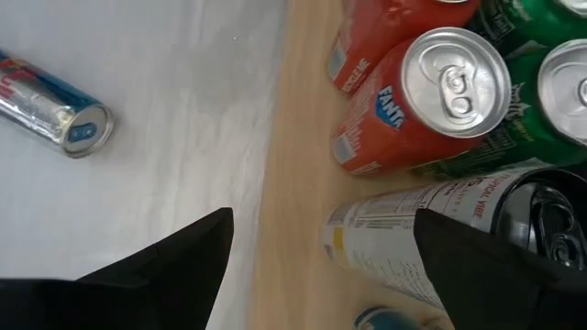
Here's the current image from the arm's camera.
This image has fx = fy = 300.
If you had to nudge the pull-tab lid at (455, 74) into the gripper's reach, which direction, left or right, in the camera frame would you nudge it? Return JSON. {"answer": "left"}
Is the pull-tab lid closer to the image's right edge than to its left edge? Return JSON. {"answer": "yes"}
